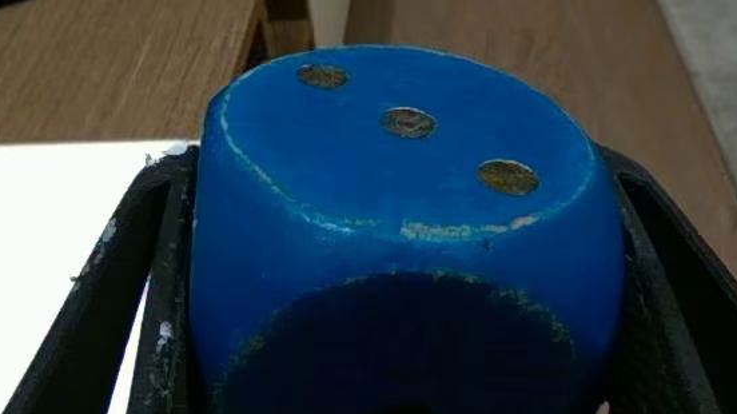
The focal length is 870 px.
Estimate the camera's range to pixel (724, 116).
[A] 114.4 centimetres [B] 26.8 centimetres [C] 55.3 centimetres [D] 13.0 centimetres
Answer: A
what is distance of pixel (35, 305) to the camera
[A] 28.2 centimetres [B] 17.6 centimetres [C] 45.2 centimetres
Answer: C
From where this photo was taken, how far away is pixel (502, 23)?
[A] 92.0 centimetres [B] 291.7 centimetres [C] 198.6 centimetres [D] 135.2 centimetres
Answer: D
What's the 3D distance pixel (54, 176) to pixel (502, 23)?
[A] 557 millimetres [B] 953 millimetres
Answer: B
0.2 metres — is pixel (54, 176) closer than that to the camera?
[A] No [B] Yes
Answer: A
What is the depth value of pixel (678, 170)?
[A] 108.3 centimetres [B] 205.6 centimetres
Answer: A
